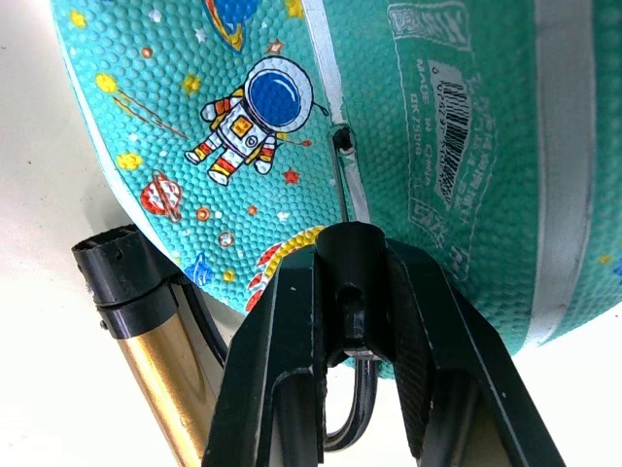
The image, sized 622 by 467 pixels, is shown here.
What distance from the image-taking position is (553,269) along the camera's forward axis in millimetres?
67

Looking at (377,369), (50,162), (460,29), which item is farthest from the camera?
(50,162)

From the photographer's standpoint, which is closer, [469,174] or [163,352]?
[469,174]

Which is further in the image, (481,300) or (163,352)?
(163,352)

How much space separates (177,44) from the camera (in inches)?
3.58

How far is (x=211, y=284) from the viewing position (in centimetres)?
12.0

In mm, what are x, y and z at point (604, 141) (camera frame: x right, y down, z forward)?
(42, -13, 54)

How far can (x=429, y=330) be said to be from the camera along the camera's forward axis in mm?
64

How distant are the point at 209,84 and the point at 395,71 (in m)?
0.049

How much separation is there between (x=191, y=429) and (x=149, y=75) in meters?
0.140

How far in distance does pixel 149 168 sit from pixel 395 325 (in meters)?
0.077

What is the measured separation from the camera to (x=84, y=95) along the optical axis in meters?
0.092

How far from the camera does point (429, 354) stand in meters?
0.062

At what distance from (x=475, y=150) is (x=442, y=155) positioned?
0.042 ft

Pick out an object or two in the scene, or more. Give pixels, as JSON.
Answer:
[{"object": "needle", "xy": [340, 185]}]

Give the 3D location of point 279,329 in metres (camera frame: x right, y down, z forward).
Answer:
(-0.005, 0.017, 0.065)

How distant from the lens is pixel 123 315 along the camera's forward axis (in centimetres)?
14.3

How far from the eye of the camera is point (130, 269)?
0.465 feet
